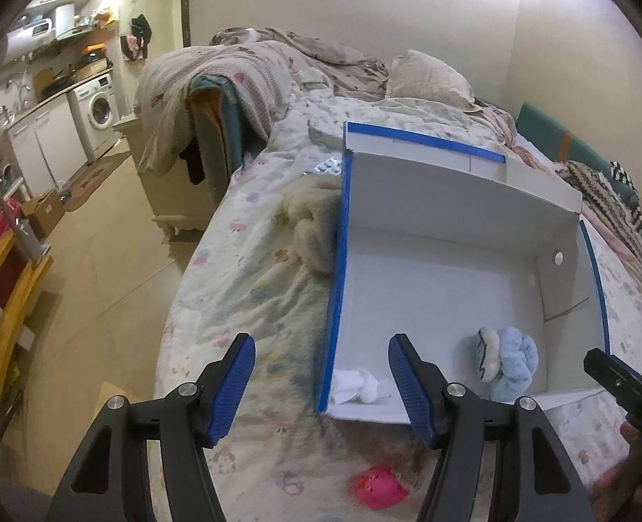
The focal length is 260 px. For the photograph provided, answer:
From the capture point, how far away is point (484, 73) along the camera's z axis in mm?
1175

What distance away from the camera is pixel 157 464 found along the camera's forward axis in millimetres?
164

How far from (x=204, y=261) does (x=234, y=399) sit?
28.6 centimetres

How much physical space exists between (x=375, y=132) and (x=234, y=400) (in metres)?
0.47

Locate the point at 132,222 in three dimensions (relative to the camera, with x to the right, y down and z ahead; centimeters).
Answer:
(-98.5, -20.7, 111.5)

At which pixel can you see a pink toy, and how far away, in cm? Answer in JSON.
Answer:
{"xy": [378, 486], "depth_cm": 15.5}

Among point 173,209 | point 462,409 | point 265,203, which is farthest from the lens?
point 173,209

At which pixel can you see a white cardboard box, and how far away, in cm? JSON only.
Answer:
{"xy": [448, 200], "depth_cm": 26.8}

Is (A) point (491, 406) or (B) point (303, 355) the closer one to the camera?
(A) point (491, 406)

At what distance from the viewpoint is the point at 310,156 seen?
0.55m

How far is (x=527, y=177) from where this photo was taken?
0.35 meters

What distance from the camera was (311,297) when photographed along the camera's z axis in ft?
1.04

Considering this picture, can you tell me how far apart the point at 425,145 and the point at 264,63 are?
17.60 inches

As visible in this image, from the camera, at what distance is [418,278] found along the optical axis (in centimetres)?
31.0

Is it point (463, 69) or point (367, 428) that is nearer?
point (367, 428)

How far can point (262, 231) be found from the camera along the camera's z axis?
1.207 feet

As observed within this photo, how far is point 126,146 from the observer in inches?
72.82

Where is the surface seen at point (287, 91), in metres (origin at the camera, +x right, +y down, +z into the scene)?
(-0.112, -0.575, 0.753)

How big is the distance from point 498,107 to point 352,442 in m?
2.03
